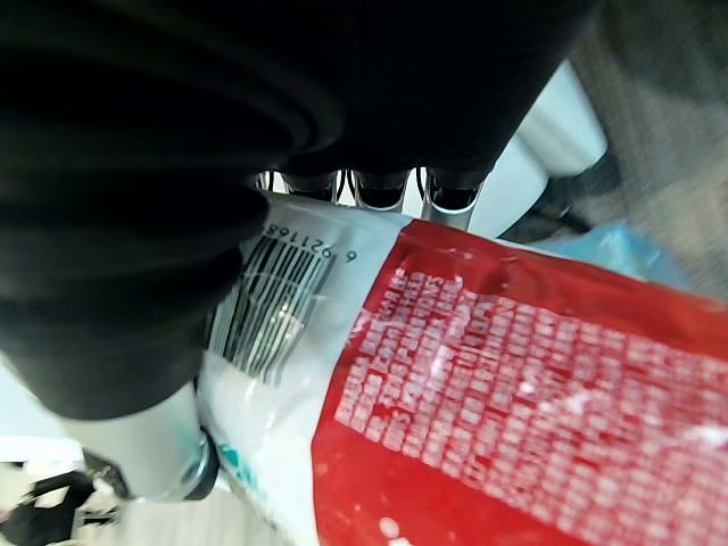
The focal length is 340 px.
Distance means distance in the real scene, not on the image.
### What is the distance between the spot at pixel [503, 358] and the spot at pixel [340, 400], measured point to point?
3.3 cm

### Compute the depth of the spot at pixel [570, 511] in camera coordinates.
6.1 cm

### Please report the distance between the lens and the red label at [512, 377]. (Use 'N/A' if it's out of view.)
6.8 cm

